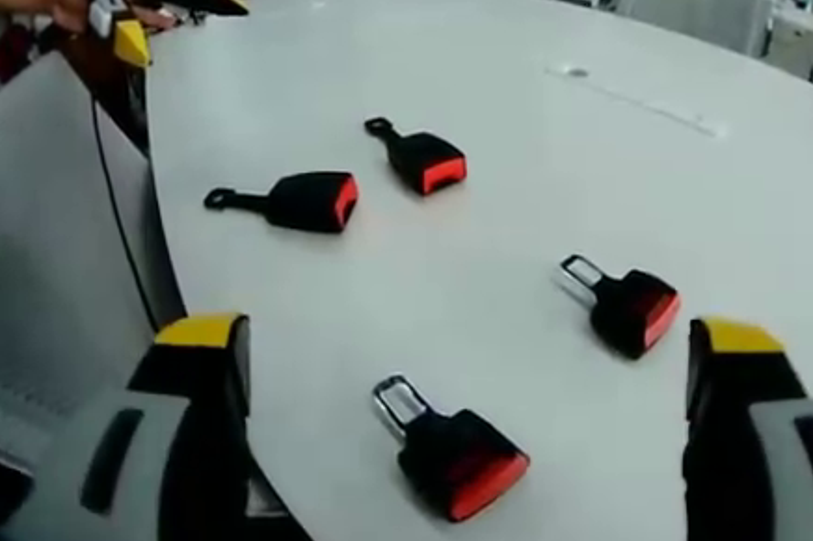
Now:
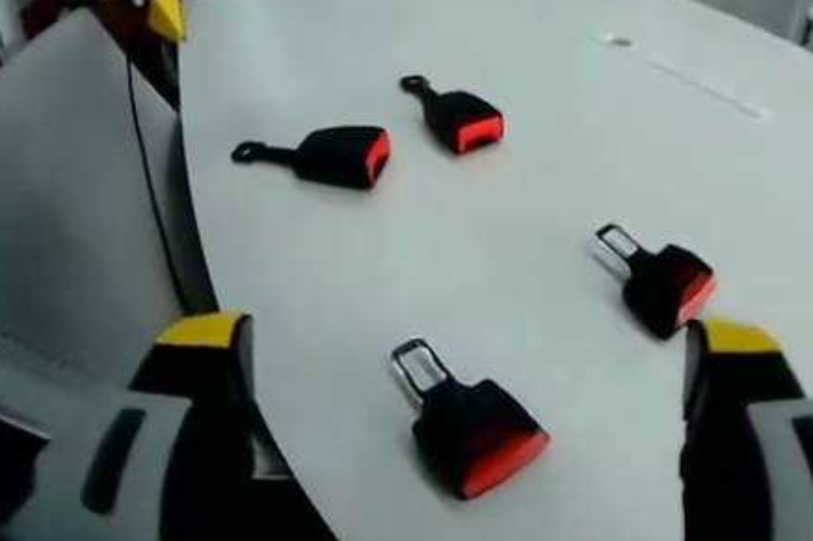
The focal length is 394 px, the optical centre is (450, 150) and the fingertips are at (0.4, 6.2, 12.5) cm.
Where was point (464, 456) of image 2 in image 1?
[450, 482]
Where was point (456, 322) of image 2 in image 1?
[432, 359]
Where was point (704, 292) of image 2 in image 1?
[669, 313]
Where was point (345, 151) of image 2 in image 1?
[314, 197]
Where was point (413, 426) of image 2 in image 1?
[398, 457]
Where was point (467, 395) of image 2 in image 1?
[447, 424]
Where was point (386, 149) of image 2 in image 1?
[353, 193]
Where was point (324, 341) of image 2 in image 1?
[307, 381]
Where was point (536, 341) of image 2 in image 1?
[509, 371]
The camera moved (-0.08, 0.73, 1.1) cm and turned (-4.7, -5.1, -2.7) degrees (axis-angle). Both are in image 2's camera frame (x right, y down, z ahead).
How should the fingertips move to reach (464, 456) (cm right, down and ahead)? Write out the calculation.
Same point in image 1: (450, 482)
Lens distortion: too large to triangulate
Depth by eye ≈ 12.8 cm
Right of the camera ≈ 0.6 cm
Down from the camera ≈ 12.8 cm
From the fingertips = (right, down, depth) - fingertips = (0.6, 12.8, 12.8) - (0.4, 6.2, 12.5) = (0.2, 6.6, 0.3) cm
Between the fingers? no
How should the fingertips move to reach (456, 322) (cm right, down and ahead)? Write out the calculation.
Same point in image 1: (432, 359)
Lens distortion: too large to triangulate
Depth by eye ≈ 21.3 cm
Right of the camera ≈ 0.3 cm
Down from the camera ≈ 10.0 cm
From the fingertips = (right, down, depth) - fingertips = (0.3, 10.0, 21.3) - (0.4, 6.2, 12.5) = (-0.1, 3.8, 8.8) cm
Between the fingers? no
